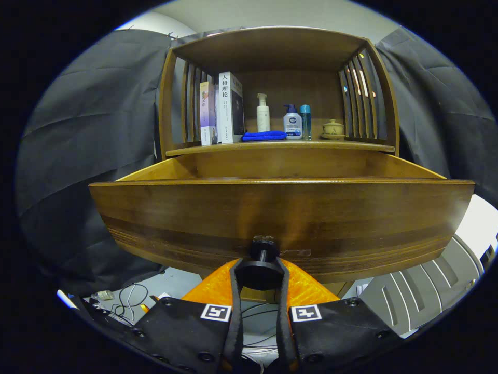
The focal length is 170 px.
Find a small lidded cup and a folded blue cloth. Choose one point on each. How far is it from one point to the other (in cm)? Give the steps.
Small lidded cup: pixel (333, 129), depth ~ 48.4 cm
Folded blue cloth: pixel (264, 136), depth ~ 47.0 cm
Gap across the image ~ 23.0 cm
Depth gap = 48.4 - 47.0 = 1.4 cm
Total distance = sqrt(gap across the image**2 + depth gap**2) = sqrt(23.0**2 + 1.4**2) = 23.0 cm
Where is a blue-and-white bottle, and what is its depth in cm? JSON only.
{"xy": [292, 122], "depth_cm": 49.0}
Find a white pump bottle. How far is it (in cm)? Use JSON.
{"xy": [263, 113], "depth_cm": 49.9}
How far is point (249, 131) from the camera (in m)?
0.614
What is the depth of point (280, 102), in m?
0.566
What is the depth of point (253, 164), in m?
0.420
